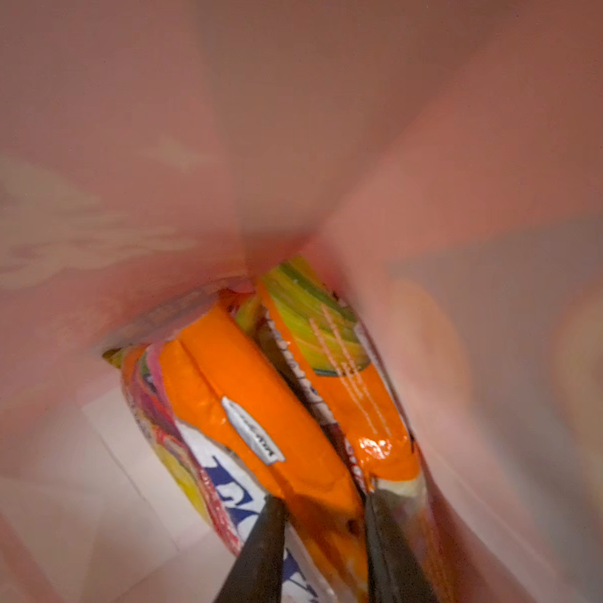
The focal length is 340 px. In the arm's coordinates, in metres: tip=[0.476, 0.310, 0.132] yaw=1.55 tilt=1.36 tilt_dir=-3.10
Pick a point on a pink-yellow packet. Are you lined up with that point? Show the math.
Pink-yellow packet: pixel (182, 470)
Where the gripper would land if lowered vertically: (319, 518)
Gap right in the image ≈ -0.043 m
Gap up in the image ≈ 0.015 m
Image right, in the arm's axes = (cos(yaw), sin(yaw)) = (cos(1.55), sin(1.55)) = (0.021, 1.000)
Image up, in the arm's axes = (-sin(yaw), cos(yaw)) = (-1.000, 0.021)
Move = gap right × image right + gap up × image up = -0.043 × (0.021, 1.000) + 0.015 × (-1.000, 0.021) = (-0.016, -0.043) m
Target = tip + move = (0.476, 0.310) + (-0.016, -0.043) = (0.460, 0.267) m
Distance to move = √((-0.016)² + (-0.043)²) = 0.046 m
Lined up (within 0.02 m)? 0.046 ≥ 0.02, so no
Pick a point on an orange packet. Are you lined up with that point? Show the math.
Orange packet: pixel (245, 407)
Where the gripper would land if lowered vertically: (319, 518)
Gap right in the image ≈ -0.015 m
Gap up in the image ≈ 0.020 m
Image right, in the arm's axes = (cos(yaw), sin(yaw)) = (cos(1.55), sin(1.55)) = (0.021, 1.000)
Image up, in the arm's axes = (-sin(yaw), cos(yaw)) = (-1.000, 0.021)
Move = gap right × image right + gap up × image up = -0.015 × (0.021, 1.000) + 0.020 × (-1.000, 0.021) = (-0.020, -0.015) m
Target = tip + move = (0.476, 0.310) + (-0.020, -0.015) = (0.456, 0.295) m
Distance to move = √((-0.020)² + (-0.015)²) = 0.025 m
Lined up (within 0.02 m)? 0.025 ≥ 0.02, so no
